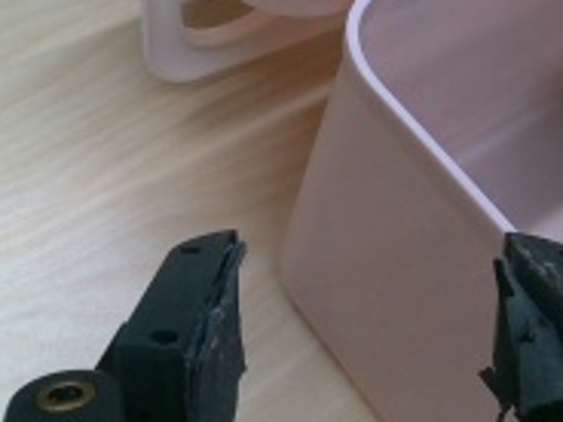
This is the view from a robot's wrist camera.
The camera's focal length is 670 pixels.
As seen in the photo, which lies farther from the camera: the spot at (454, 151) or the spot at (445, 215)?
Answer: The spot at (454, 151).
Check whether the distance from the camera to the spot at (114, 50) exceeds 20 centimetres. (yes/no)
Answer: Yes.
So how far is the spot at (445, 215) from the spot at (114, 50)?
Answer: 20.7 centimetres.
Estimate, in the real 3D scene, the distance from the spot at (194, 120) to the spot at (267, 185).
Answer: 4.4 centimetres.
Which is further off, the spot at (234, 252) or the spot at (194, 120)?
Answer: The spot at (194, 120).
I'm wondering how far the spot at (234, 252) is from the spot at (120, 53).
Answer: 22.8 centimetres.
